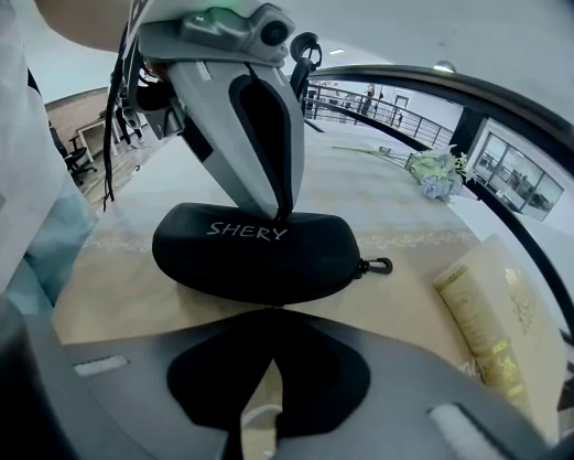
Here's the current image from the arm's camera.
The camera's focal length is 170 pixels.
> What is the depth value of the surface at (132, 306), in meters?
approximately 0.097 meters
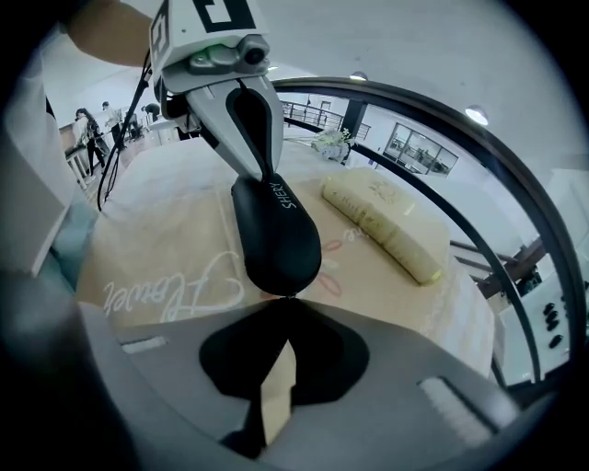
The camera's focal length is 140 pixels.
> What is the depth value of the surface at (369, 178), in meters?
approximately 0.233 meters
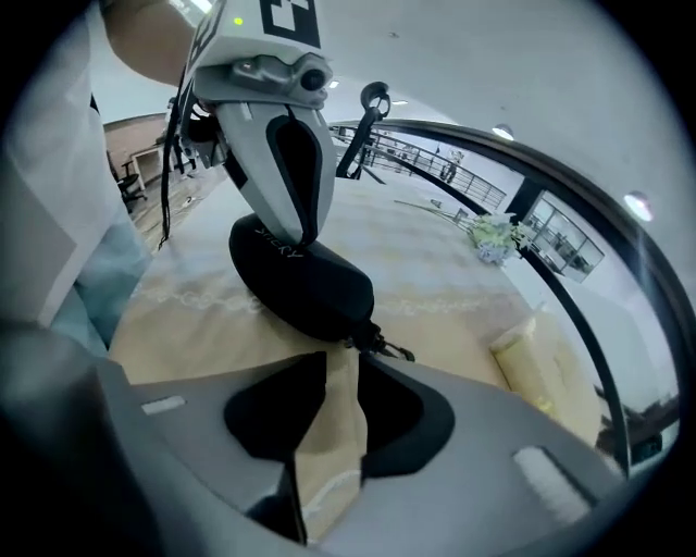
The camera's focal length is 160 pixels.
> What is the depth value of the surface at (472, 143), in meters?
approximately 0.373 meters
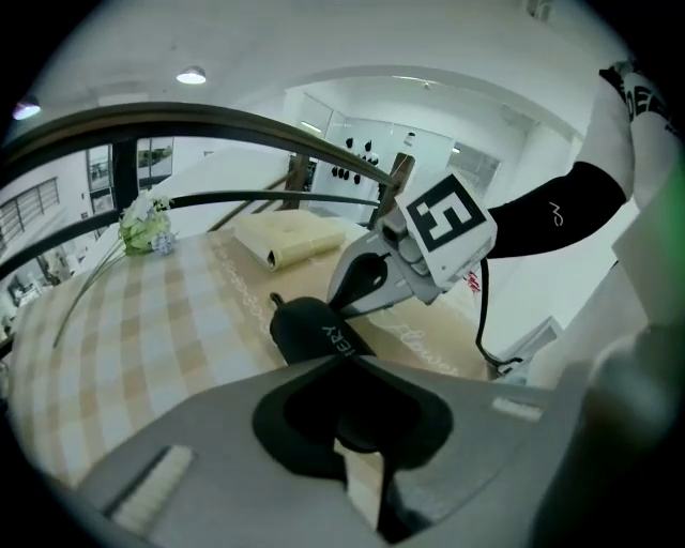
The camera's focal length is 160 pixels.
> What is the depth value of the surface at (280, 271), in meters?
approximately 0.268 meters
